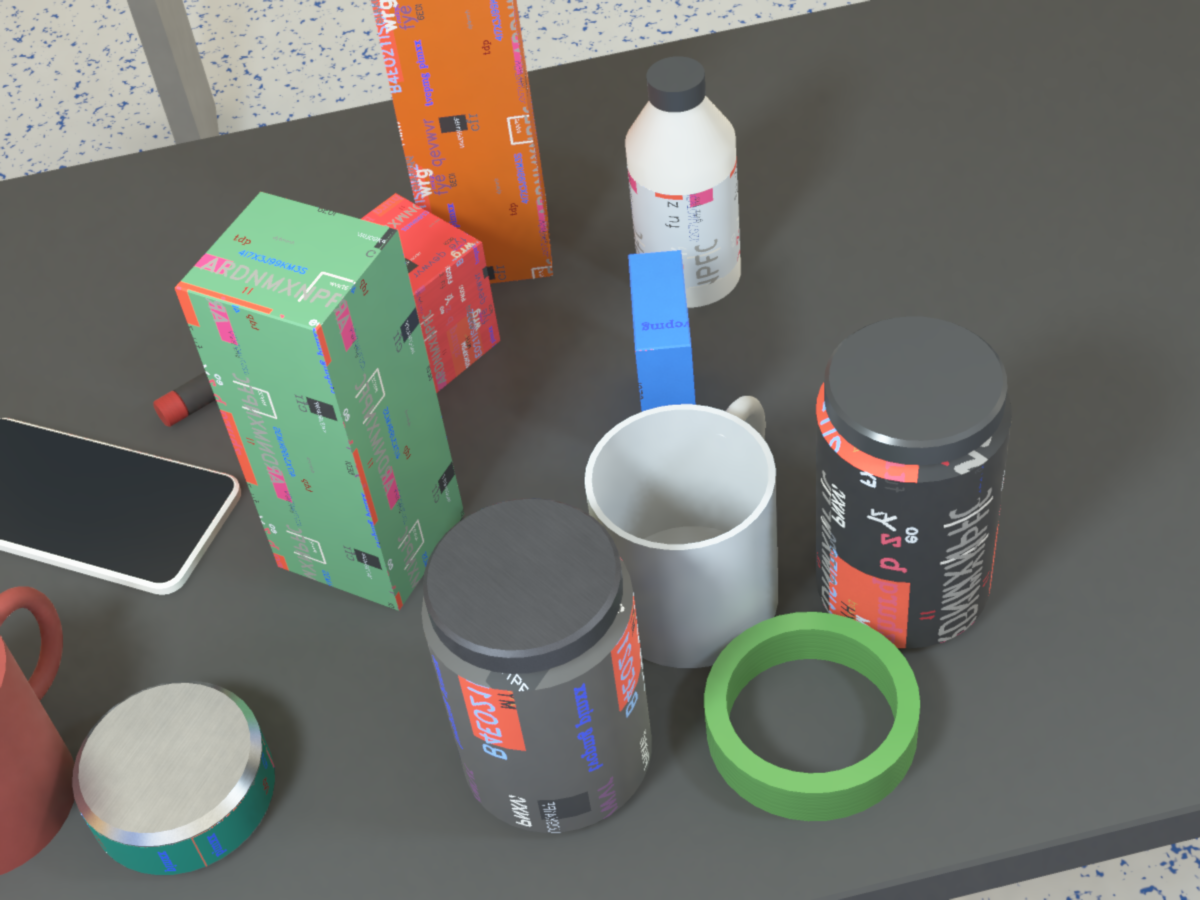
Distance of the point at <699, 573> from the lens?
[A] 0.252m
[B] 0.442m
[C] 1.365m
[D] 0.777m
[D] 0.777m
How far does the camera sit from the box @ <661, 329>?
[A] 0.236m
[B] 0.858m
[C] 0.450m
[B] 0.858m
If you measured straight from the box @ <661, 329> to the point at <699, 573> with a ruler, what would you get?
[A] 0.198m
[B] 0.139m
[B] 0.139m
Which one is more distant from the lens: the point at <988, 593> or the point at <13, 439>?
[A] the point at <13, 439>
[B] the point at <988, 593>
[A] the point at <13, 439>
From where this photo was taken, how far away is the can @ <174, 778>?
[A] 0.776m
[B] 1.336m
[A] 0.776m
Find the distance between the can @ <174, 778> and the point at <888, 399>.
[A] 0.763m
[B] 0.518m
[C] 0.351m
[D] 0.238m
[C] 0.351m
